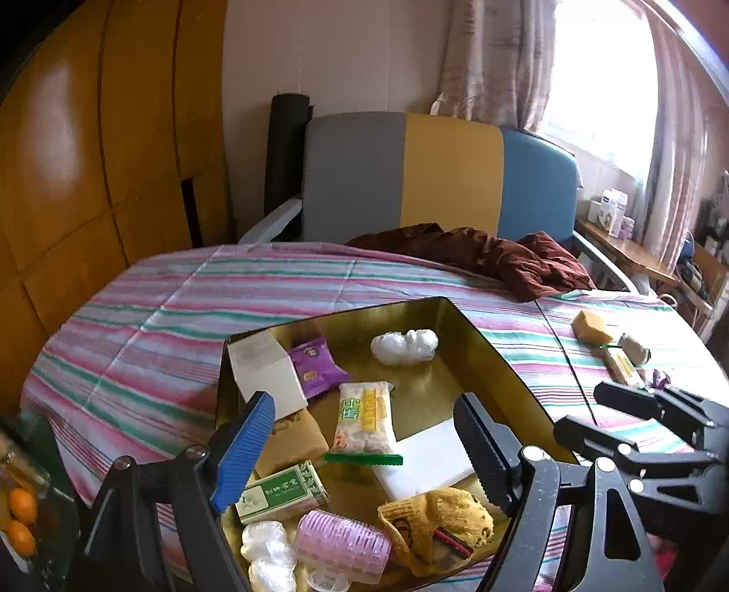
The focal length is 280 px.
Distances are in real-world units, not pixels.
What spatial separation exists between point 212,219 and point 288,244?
2.589ft

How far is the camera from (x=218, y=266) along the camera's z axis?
0.529m

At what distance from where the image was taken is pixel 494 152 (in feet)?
2.677

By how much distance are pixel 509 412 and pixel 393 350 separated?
5.67 inches

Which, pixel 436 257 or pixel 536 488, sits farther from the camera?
pixel 436 257

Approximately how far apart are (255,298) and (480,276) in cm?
40.2

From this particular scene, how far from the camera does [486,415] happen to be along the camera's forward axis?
9.2cm

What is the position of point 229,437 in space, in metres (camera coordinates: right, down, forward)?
(-0.045, 0.040, 0.080)

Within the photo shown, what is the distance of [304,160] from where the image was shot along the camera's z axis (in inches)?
36.32

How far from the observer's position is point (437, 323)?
0.360 m

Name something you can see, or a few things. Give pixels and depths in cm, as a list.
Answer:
- purple packet [317, 369]: 28.8 cm
- brown cloth [492, 260]: 46.7 cm
- gold tray [490, 360]: 27.6 cm
- yellow cloth [435, 519]: 14.1 cm
- pink roller [340, 542]: 14.1 cm
- white box [264, 371]: 21.1 cm

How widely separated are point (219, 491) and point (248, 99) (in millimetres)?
1493

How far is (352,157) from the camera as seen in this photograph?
0.894 metres

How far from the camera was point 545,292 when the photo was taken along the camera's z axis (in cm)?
41.9

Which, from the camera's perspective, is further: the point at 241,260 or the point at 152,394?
the point at 241,260

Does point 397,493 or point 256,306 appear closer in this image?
point 397,493

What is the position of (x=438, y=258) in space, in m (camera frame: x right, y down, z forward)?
(0.150, -0.120, 0.537)

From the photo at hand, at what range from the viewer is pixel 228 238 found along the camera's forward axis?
127.0 cm
